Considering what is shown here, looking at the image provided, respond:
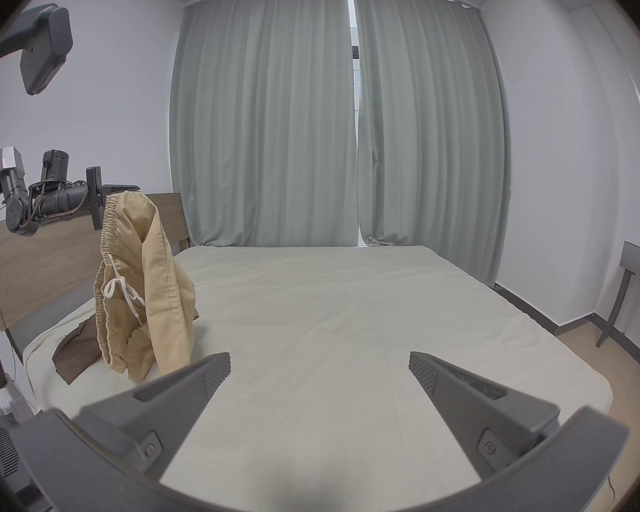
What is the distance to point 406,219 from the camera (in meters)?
1.383

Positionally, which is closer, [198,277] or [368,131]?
[198,277]

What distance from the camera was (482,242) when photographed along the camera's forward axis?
1.341 metres

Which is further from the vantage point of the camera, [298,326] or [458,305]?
[458,305]

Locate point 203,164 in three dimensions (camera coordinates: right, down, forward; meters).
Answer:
(-0.925, -0.730, 1.297)

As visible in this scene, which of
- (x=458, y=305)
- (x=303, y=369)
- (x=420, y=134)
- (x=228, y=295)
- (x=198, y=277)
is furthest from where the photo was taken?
(x=420, y=134)

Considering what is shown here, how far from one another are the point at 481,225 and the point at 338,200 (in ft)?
4.027

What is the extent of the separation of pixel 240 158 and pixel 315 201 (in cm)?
64.6

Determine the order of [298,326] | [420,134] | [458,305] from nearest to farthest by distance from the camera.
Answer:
[298,326], [458,305], [420,134]

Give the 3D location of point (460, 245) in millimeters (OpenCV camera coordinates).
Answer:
(1169, -89, 1390)

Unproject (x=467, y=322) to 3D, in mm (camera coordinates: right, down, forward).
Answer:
(478, 214, 513)

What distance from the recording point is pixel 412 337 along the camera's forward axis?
1.574 feet

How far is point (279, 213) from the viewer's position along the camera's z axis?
4.721ft

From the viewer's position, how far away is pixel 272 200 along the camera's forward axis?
1399 mm

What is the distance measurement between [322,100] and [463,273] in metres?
1.444

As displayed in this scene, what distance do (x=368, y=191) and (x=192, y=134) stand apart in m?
1.464

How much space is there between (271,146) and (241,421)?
149.1 centimetres

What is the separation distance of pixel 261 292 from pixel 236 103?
142.7 centimetres

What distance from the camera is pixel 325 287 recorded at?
0.798 m

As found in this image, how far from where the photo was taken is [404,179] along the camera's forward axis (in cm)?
127.9

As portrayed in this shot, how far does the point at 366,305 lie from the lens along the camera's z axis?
2.155 feet

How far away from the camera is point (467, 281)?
0.811 metres

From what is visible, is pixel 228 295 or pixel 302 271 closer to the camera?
pixel 228 295
